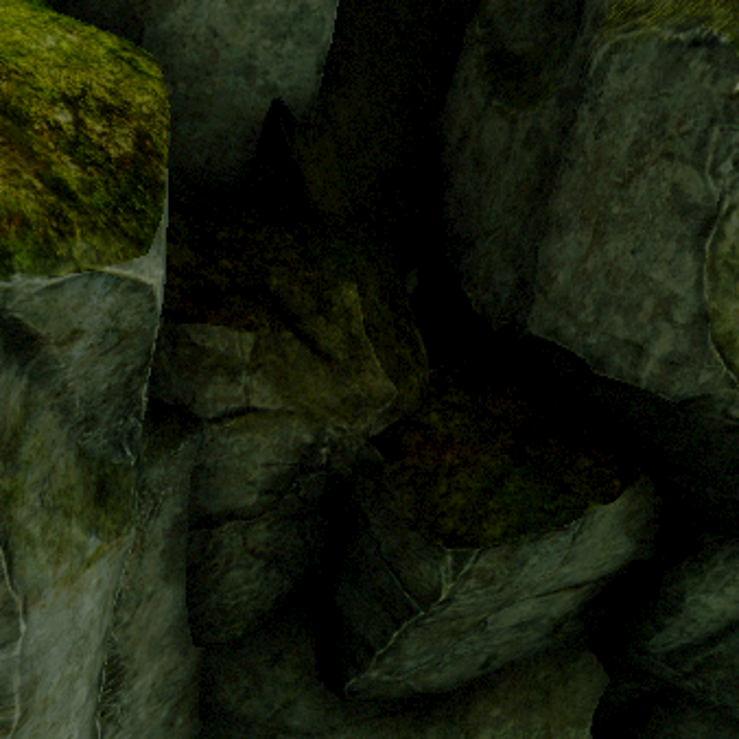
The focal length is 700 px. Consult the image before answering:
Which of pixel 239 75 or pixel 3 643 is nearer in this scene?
pixel 3 643

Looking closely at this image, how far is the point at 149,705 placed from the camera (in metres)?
4.26

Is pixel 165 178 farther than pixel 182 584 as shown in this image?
No

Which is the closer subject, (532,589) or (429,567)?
(429,567)

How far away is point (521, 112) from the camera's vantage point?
394cm

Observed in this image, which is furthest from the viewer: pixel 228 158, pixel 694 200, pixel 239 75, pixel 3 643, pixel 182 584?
pixel 182 584

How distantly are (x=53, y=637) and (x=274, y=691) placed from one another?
247cm

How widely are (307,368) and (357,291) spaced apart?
1.61 ft

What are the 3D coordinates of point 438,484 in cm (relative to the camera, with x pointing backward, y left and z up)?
(-355, -32, -55)

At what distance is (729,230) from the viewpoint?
9.18ft

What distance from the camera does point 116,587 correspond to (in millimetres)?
3056

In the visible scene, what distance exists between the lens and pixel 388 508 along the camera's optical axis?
3593mm

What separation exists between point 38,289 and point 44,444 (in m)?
0.64

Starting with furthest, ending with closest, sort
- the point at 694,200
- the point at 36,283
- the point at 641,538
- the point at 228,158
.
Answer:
the point at 641,538 > the point at 228,158 > the point at 694,200 > the point at 36,283

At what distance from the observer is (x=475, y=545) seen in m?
3.35

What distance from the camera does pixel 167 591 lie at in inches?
151

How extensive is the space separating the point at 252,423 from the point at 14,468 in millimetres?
1496

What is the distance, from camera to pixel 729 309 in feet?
9.36

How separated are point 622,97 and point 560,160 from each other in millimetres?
597

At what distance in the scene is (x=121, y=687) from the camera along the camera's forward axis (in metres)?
3.84

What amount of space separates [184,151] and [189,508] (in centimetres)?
186

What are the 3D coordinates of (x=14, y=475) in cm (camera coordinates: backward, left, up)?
(-211, 110, -32)

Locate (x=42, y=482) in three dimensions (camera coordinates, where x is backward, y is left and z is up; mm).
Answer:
(-2309, 1100, -369)
